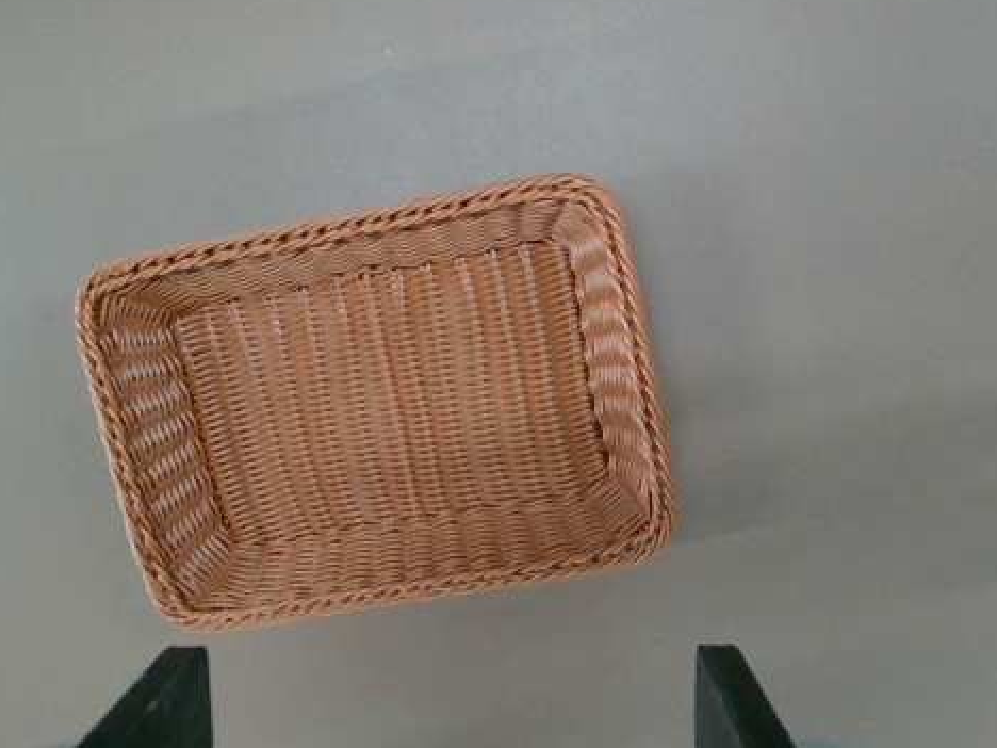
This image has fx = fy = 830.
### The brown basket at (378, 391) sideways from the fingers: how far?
left 0.079m

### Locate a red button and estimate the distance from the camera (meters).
not in frame

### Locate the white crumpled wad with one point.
no white crumpled wad in view

